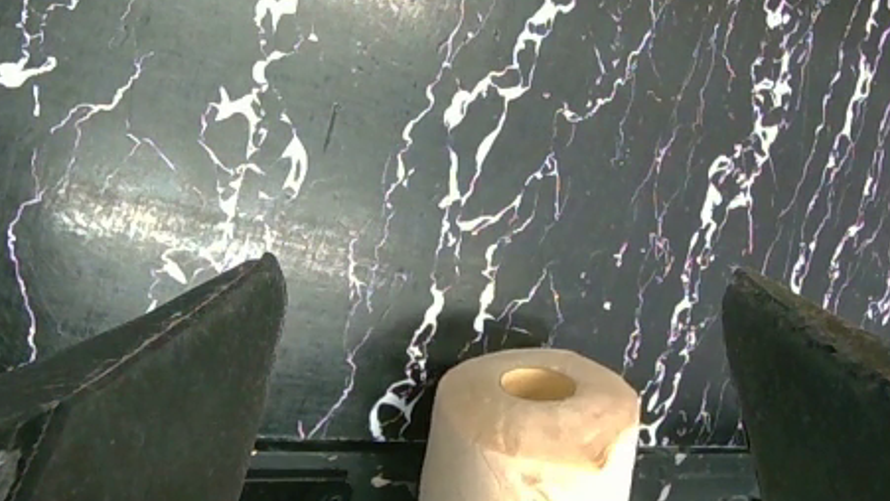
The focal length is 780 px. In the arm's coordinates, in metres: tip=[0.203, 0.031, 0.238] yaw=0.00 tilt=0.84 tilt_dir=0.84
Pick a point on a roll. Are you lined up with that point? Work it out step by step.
Roll: pixel (527, 472)
Going straight down, the gripper lands at: (187, 104)
Error right in the picture ≈ 0.110 m
Error up in the picture ≈ -0.172 m
Picture right, in the arm's axes = (cos(yaw), sin(yaw)) = (cos(0.00), sin(0.00)) = (1.000, 0.000)
Picture up, in the arm's axes = (-sin(yaw), cos(yaw)) = (0.000, 1.000)
Move = error right × picture right + error up × picture up = 0.110 × (1.000, 0.000) + (-0.172) × (0.000, 1.000) = (0.110, -0.172) m
Goal = tip + move = (0.203, 0.031) + (0.110, -0.172) = (0.313, -0.141) m
Distance to move = √(0.110² + (-0.172)²) = 0.204 m
Lined up (within 0.02 m)? 0.204 ≥ 0.02, so no
